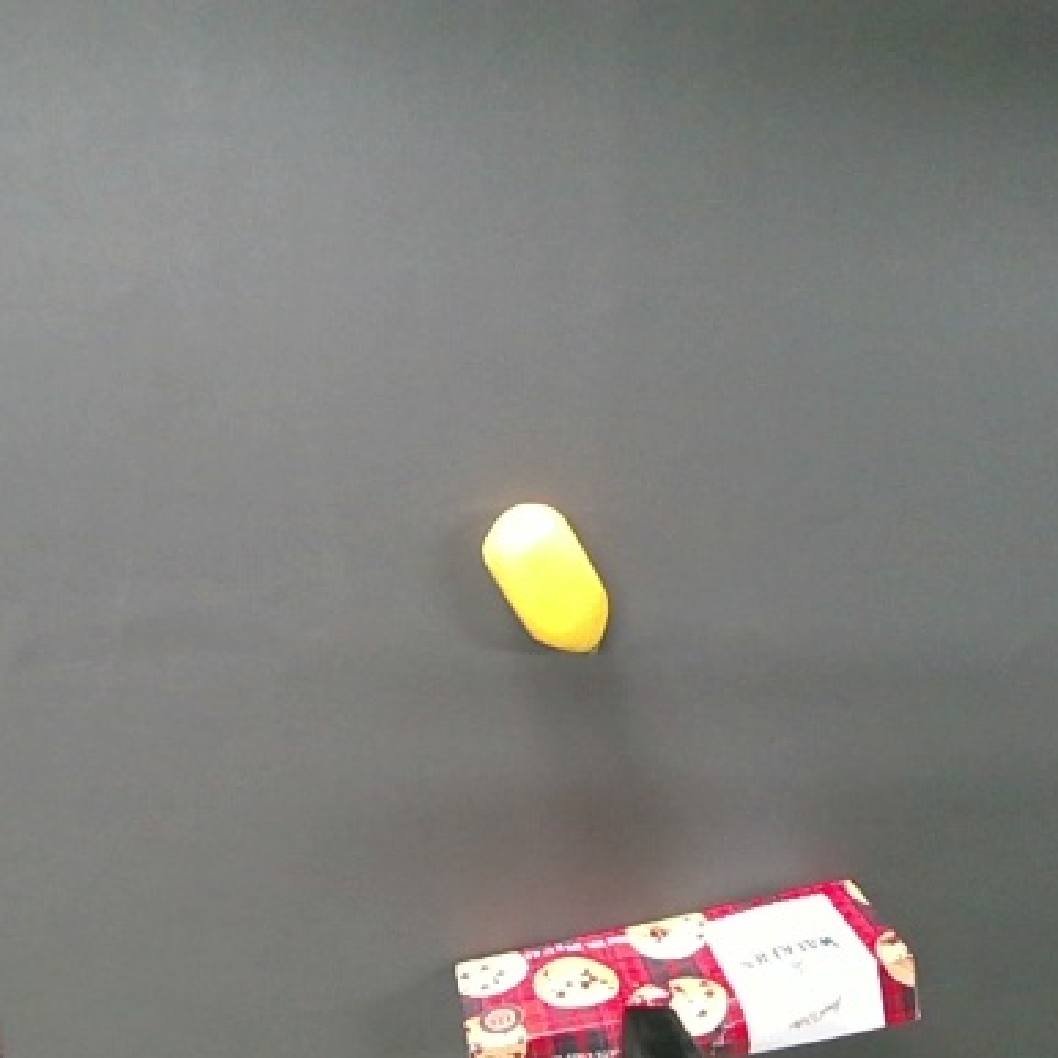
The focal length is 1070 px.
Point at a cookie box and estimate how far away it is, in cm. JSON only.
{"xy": [801, 966], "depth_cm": 55.5}
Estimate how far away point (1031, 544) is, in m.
0.577
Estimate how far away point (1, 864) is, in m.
0.616
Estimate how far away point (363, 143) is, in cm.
52.5
